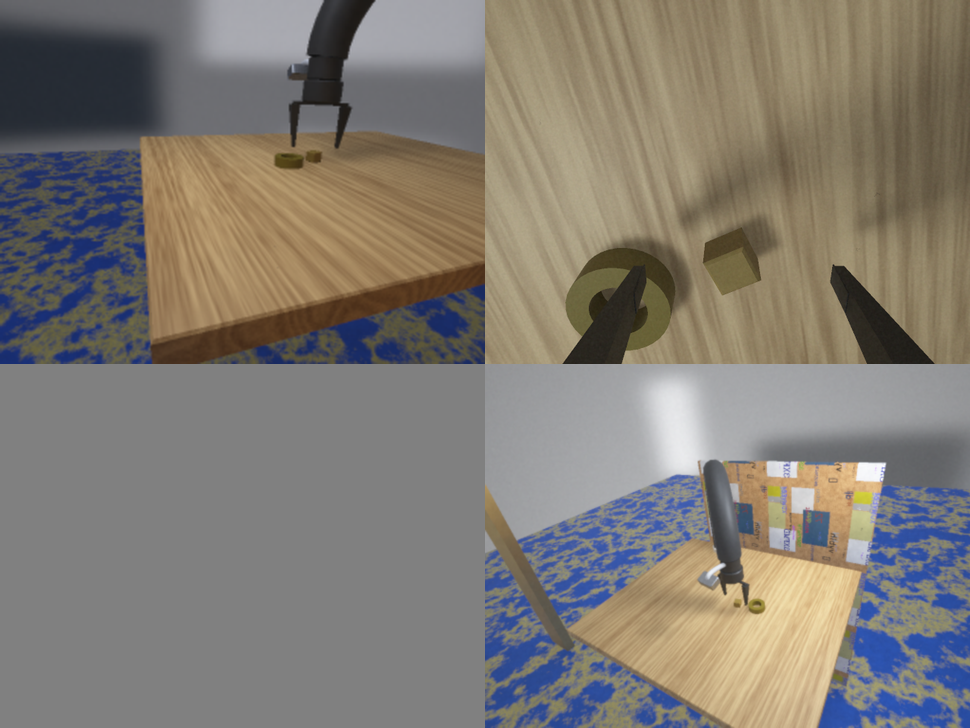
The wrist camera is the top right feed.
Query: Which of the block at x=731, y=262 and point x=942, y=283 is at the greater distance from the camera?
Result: Point x=942, y=283
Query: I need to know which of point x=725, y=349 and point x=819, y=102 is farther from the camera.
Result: Point x=725, y=349
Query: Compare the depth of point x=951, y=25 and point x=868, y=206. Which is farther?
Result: Point x=868, y=206
